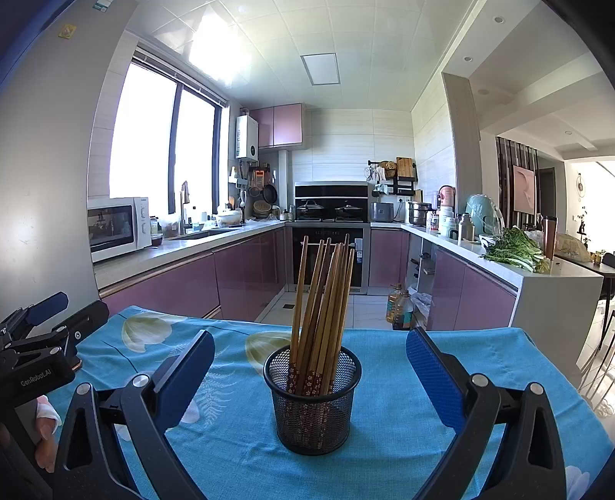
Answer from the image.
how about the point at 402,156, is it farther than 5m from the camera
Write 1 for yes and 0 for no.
0
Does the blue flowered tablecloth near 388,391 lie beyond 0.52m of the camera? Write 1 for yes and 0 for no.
0
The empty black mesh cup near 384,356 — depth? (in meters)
not found
